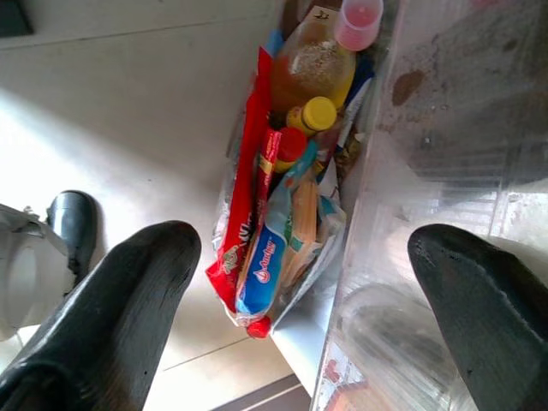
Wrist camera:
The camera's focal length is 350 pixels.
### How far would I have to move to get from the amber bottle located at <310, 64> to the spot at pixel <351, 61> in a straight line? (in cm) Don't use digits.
four centimetres

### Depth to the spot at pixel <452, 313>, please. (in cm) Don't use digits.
eight centimetres

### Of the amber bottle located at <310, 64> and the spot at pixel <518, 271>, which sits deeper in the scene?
the amber bottle located at <310, 64>

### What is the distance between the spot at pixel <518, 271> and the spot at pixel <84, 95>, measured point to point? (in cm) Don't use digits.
sixty-four centimetres

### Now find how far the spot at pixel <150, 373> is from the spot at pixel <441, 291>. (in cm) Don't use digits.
seven centimetres

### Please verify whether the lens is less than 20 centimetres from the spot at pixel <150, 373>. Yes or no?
yes

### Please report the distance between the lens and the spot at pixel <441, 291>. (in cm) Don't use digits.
nine centimetres

